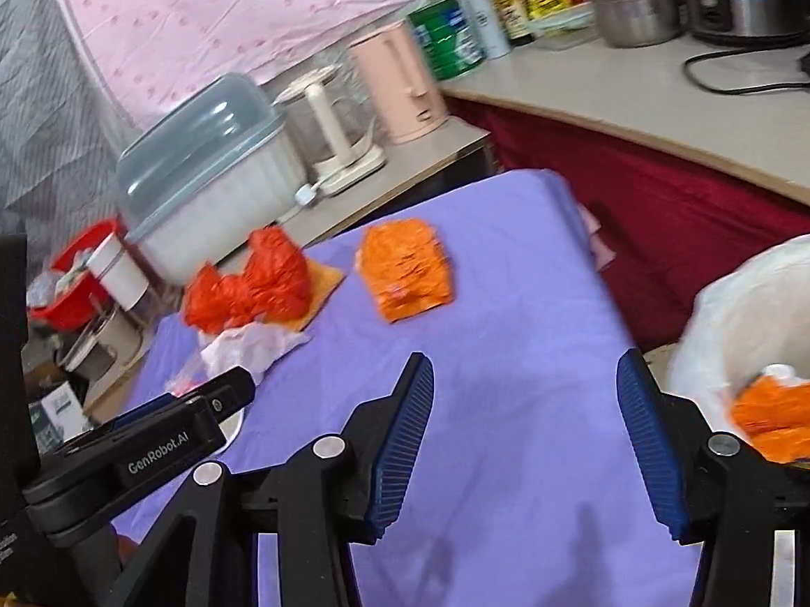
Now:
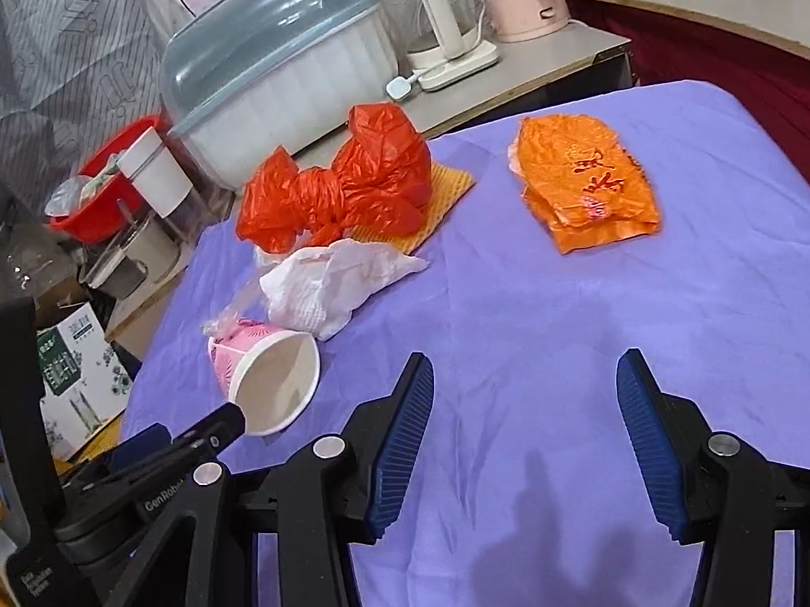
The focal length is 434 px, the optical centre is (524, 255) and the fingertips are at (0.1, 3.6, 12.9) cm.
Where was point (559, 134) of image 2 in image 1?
[393, 236]
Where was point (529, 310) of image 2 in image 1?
[365, 362]
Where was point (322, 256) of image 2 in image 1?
[238, 334]
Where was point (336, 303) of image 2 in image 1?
[251, 366]
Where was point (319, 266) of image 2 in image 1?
[237, 342]
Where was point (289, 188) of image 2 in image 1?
[216, 290]
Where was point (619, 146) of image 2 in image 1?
[434, 240]
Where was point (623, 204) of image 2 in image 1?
[419, 286]
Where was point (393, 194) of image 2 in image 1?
[283, 290]
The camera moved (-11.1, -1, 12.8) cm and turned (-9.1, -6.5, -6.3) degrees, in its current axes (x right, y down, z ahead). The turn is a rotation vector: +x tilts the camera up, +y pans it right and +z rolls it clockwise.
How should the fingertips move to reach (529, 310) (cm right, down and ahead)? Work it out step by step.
Same point in image 1: (365, 362)
Lens distortion: too large to triangulate
Estimated depth: about 26.6 cm
Right of the camera = (x - centre x) * depth / focal length = (529 - 524) * 26.6 / 434 = 0.3 cm
Down from the camera = (y - centre y) * depth / focal length = (310 - 255) * 26.6 / 434 = 3.4 cm
Offset = (right, down, depth) - fingertips = (0.3, 3.4, 26.6) - (0.1, 3.6, 12.9) = (0.2, -0.2, 13.7) cm
Would the fingertips close on that exact spot? no
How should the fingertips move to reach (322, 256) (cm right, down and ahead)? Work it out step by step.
Same point in image 1: (238, 334)
Lens distortion: too large to triangulate
Estimated depth: about 26.2 cm
Right of the camera: about -13.2 cm
Down from the camera: about 0.0 cm
Offset = (right, down, depth) - fingertips = (-13.2, 0.0, 26.2) - (0.1, 3.6, 12.9) = (-13.3, -3.6, 13.3) cm
Would the fingertips close on that exact spot? no
